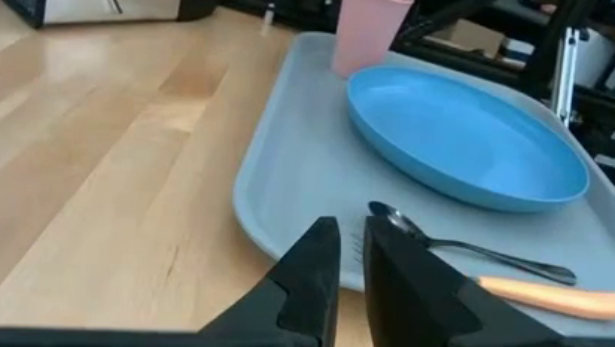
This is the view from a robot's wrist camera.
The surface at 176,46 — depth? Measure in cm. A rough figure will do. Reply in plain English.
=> Measured from the camera, the surface at 176,46 is 54 cm away.
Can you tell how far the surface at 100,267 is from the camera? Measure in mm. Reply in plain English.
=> The camera is separated from the surface at 100,267 by 262 mm.
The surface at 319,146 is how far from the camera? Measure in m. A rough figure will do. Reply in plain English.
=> Seen from the camera, the surface at 319,146 lies at a depth of 0.43 m.
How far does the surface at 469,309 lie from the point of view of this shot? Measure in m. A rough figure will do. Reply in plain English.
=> Looking through the camera, the surface at 469,309 is about 0.07 m away.
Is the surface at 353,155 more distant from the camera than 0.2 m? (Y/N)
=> Y
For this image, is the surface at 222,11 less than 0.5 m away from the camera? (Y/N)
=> N
